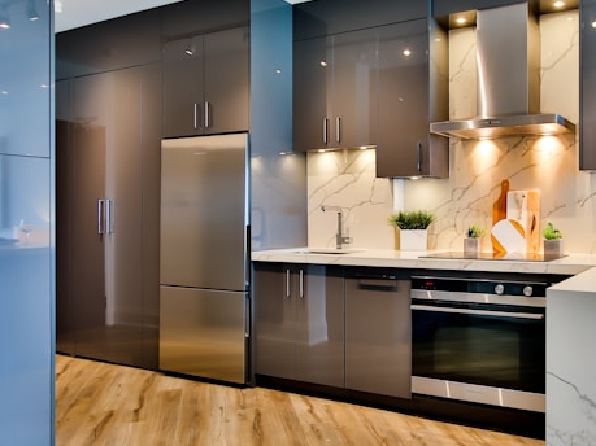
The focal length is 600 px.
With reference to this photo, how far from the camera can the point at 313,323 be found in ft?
11.5

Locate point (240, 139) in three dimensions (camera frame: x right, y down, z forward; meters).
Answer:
(-0.34, -0.52, 3.79)

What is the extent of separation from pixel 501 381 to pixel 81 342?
3247 millimetres

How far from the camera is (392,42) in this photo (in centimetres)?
361

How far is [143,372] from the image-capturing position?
14.1 ft

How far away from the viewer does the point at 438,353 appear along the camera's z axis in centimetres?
302

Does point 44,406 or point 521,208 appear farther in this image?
point 521,208

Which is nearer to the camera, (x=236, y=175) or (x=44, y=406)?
(x=44, y=406)

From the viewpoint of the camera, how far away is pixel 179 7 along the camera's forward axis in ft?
13.5

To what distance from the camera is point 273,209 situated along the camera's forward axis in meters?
3.96

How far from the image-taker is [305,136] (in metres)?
4.01

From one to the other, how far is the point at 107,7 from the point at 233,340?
240 cm

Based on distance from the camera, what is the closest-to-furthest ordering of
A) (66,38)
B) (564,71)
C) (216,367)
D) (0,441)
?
(0,441)
(564,71)
(216,367)
(66,38)

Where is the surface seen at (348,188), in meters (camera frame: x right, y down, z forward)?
(0.35, -0.23, 4.06)

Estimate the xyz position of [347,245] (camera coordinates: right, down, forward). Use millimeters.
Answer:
(339, 154, 4033)

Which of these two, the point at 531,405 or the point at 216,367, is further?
the point at 216,367

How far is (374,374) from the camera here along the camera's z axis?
128 inches

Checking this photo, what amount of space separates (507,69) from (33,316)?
2649 mm

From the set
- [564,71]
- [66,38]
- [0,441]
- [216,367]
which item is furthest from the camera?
[66,38]

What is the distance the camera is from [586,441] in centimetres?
150

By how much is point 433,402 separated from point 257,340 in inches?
47.2

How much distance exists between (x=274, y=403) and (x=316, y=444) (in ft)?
2.17

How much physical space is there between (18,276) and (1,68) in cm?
86
